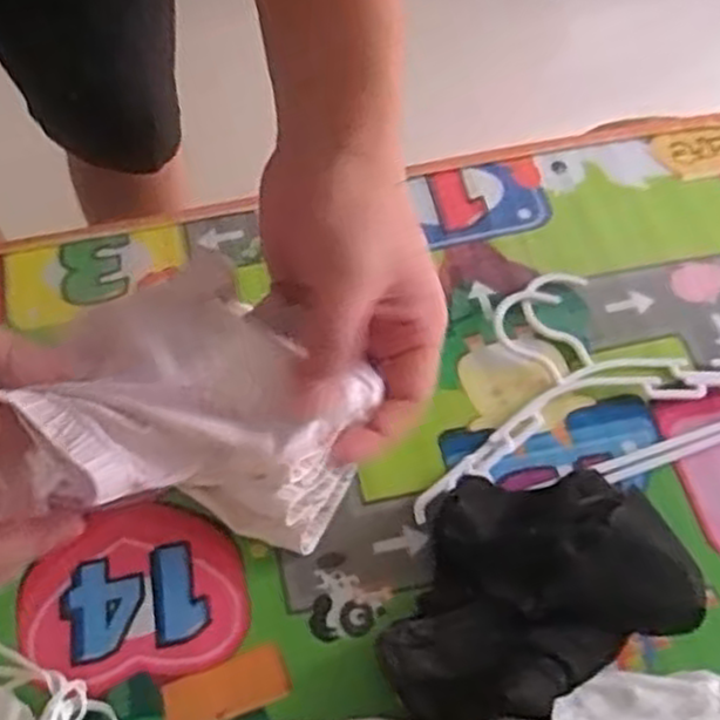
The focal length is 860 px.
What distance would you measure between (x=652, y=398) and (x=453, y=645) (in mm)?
228

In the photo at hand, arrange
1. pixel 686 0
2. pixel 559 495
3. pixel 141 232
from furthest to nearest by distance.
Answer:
pixel 686 0 > pixel 141 232 > pixel 559 495

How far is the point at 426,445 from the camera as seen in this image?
592mm

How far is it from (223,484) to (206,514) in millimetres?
26

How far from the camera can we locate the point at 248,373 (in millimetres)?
345

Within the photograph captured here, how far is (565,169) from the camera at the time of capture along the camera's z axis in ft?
2.382

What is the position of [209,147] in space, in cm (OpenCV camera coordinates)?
(-14.5, -20.3, 80.8)

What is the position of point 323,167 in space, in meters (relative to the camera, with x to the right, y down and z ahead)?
(-0.016, -0.080, 0.357)

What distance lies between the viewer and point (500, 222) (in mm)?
694

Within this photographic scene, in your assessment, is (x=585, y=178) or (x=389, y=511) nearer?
(x=389, y=511)

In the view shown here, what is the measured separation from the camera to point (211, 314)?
36.4 centimetres

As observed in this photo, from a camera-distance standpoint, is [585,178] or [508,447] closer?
[508,447]

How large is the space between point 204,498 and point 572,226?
36.1cm

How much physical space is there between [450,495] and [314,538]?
93 millimetres

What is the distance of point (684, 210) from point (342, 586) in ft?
1.365

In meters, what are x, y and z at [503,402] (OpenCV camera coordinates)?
(0.098, 0.030, 0.615)

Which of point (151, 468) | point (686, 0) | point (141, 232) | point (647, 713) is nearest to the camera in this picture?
point (151, 468)

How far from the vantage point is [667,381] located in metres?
0.623

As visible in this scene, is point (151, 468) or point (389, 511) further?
point (389, 511)

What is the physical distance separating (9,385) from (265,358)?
0.106 m

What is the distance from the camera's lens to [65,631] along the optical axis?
0.530 m

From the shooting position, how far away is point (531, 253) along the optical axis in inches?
26.84

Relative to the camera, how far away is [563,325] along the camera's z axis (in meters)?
0.646
